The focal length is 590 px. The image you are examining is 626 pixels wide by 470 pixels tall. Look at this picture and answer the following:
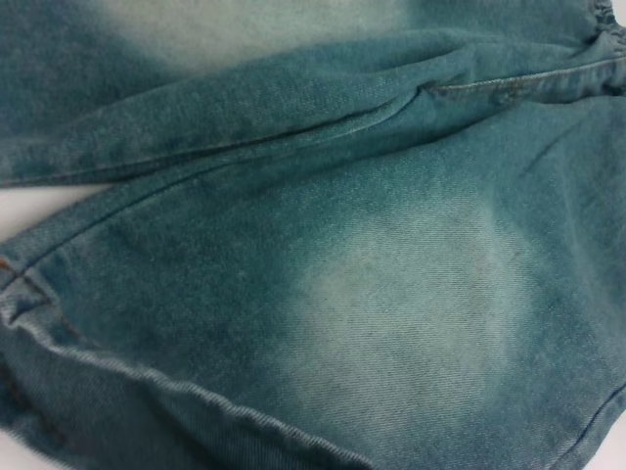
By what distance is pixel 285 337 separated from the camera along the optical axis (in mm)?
223

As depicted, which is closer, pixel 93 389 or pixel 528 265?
pixel 93 389

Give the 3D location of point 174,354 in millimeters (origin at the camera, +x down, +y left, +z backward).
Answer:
(38, 43, -198)

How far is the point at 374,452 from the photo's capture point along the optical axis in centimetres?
22.7

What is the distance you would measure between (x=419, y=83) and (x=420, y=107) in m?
0.012

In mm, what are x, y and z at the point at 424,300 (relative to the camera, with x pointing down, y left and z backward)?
(27, -53, -267)

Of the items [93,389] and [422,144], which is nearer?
[93,389]

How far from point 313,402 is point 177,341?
5.7 centimetres

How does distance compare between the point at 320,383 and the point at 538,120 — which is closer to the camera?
the point at 320,383

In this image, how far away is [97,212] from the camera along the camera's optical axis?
0.198 m

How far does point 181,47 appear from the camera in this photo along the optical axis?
0.245m

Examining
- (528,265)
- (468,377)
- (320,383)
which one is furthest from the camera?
(528,265)

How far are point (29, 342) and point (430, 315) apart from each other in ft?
0.535

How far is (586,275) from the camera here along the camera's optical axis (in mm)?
332

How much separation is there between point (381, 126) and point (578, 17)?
20.9 cm

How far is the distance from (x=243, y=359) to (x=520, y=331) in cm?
15.2

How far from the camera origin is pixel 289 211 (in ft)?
0.782

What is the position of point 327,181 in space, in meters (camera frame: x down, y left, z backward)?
(-0.024, -0.009, -0.251)

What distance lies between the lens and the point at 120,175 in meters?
0.207

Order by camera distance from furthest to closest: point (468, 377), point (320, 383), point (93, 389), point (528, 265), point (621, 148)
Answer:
point (621, 148)
point (528, 265)
point (468, 377)
point (320, 383)
point (93, 389)

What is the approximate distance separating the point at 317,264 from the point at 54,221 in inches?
3.92

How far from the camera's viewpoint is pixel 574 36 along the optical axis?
392 millimetres

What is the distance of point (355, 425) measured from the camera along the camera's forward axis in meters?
0.227
